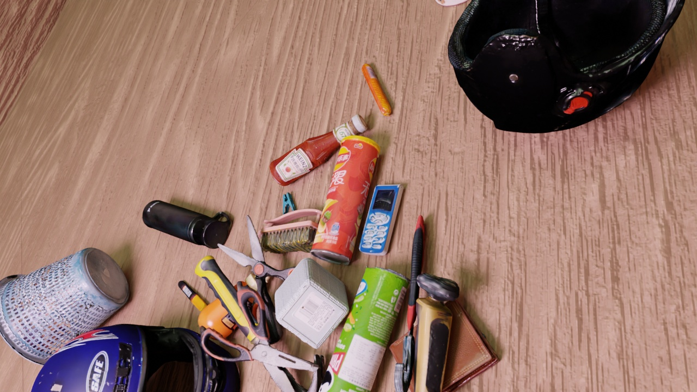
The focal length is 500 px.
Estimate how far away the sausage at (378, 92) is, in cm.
96.9
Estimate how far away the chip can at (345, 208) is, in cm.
85.3
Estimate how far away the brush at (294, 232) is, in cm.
90.0
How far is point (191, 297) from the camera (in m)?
1.00
